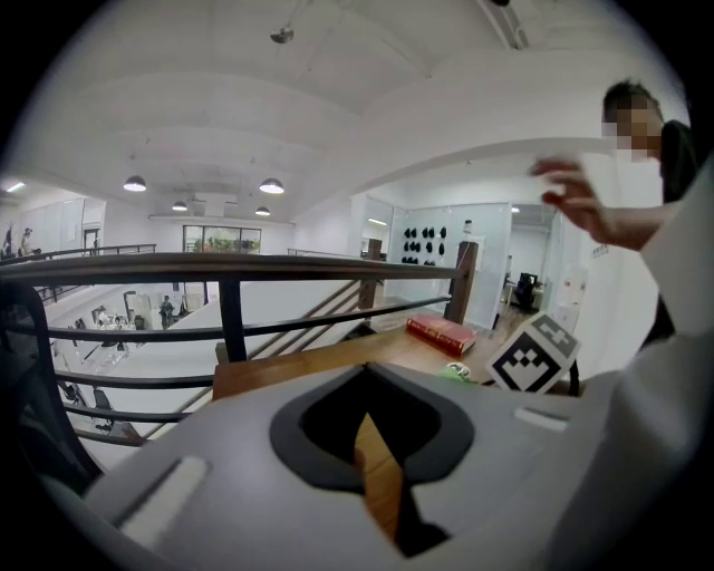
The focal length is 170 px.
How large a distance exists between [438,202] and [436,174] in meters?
0.667

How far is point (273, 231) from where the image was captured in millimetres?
4791

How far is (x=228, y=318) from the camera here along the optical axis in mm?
411

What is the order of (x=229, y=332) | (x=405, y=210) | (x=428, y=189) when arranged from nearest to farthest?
(x=229, y=332) → (x=428, y=189) → (x=405, y=210)

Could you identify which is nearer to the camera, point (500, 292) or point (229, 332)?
point (229, 332)

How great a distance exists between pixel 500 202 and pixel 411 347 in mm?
3327

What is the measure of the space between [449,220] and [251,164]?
4.847 m

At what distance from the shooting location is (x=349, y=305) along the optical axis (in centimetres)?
246.2

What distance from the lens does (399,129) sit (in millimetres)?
1698

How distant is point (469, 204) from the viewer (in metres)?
2.828

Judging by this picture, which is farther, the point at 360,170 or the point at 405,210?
the point at 405,210

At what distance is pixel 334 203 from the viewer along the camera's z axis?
3639 millimetres

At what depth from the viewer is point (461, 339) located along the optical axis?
0.559m

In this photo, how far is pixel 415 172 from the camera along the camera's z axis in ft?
5.870

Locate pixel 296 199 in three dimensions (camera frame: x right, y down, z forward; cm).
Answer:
(-204.3, -268.7, 480.7)

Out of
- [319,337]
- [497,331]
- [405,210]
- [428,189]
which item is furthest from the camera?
[405,210]

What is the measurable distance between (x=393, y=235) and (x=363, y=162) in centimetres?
209.6

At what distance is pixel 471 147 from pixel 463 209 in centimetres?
218.5

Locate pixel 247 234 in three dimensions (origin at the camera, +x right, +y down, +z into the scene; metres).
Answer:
(-3.653, -1.571, 4.691)

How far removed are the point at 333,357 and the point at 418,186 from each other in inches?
171.28

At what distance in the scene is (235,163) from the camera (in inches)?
118.49

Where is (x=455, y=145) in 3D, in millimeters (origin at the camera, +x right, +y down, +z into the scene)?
(908, -1321, 1201)

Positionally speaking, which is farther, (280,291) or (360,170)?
(360,170)
